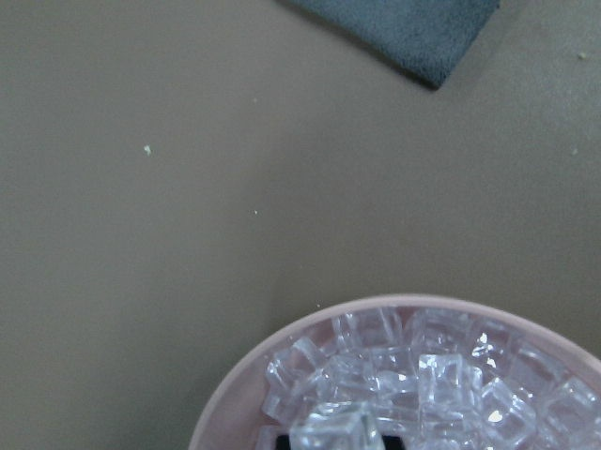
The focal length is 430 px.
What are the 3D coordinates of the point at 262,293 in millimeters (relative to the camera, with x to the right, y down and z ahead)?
(-25, 45, 276)

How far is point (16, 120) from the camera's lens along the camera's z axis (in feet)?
1.01

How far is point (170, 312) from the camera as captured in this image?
291mm

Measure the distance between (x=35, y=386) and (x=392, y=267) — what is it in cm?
27.5

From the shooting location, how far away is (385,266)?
259mm

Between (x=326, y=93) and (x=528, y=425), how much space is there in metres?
0.20

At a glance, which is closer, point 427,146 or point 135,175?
point 427,146

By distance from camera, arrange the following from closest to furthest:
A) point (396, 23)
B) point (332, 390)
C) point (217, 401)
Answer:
1. point (217, 401)
2. point (332, 390)
3. point (396, 23)

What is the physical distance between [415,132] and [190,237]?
0.510ft

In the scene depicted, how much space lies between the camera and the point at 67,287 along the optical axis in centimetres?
30.7

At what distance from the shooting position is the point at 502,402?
0.634ft

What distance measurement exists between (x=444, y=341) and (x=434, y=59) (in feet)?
0.48

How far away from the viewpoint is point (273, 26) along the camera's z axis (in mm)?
263

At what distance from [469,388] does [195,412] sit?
18.5cm

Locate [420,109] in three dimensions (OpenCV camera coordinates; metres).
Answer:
(0.068, -0.066, 0.248)

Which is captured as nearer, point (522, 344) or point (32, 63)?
point (522, 344)

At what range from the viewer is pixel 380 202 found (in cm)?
25.7

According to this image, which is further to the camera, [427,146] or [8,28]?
[8,28]

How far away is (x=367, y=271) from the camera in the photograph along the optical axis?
0.26 metres

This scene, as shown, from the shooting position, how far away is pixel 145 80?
284mm

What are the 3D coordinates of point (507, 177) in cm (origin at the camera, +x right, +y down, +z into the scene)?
(11.4, -2.6, 24.1)

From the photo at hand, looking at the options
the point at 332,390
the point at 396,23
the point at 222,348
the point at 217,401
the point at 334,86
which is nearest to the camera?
the point at 217,401

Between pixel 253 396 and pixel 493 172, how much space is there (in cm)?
17.5
